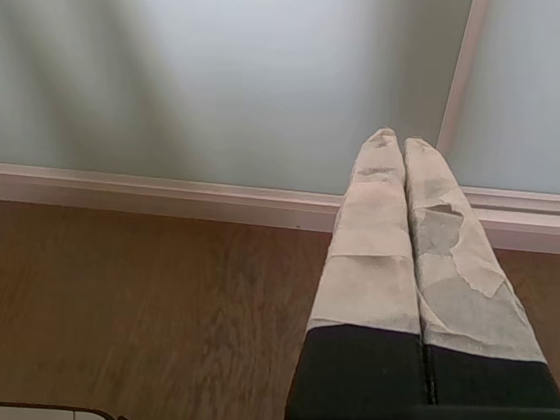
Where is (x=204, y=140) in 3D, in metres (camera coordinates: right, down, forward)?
(-0.105, -0.098, 0.750)

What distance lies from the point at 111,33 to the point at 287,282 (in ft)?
1.392

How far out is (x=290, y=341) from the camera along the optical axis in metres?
0.773

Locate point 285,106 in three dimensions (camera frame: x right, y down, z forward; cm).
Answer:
(0.6, -13.1, 66.6)

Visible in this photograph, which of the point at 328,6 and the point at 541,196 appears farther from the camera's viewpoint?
the point at 541,196

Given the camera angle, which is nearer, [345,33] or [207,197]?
[345,33]

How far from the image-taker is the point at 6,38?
25.55 inches

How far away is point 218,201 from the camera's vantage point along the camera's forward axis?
2.782 ft

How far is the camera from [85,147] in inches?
31.94

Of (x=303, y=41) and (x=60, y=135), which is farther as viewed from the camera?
(x=60, y=135)

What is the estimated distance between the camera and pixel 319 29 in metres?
0.555

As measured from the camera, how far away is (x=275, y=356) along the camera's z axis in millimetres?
762

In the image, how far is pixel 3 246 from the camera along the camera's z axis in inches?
35.15

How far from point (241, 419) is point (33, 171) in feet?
1.651

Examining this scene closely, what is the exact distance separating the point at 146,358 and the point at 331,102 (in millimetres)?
440

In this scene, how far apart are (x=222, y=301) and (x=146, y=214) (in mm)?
209

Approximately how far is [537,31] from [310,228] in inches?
18.32

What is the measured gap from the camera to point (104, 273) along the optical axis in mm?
853

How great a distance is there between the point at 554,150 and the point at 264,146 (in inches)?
15.39

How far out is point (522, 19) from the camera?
50.0 centimetres

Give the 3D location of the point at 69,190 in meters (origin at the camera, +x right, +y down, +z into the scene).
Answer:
(-0.335, -0.033, 0.890)
